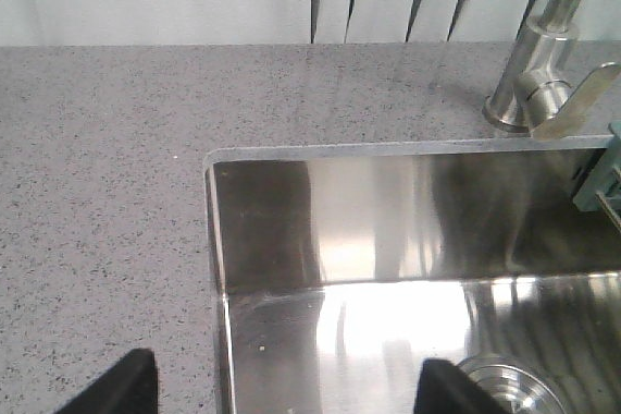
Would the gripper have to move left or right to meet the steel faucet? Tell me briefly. Looks like right.
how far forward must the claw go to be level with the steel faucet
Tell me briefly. 34.5 centimetres more.
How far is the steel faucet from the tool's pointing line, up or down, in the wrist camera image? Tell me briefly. Nudge it 1.2 centimetres up.
